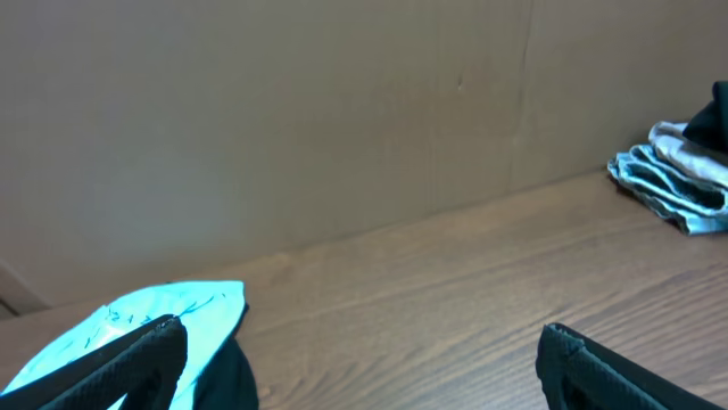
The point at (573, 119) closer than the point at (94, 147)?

nope

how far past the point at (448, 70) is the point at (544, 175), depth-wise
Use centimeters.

15.2 cm

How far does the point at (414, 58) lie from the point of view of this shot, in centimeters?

49.8 cm

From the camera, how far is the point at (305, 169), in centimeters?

55.9 cm

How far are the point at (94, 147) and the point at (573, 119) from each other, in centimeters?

71.6 cm

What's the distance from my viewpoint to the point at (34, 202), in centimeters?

50.1 cm

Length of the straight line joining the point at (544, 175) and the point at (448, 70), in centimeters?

29.1 cm

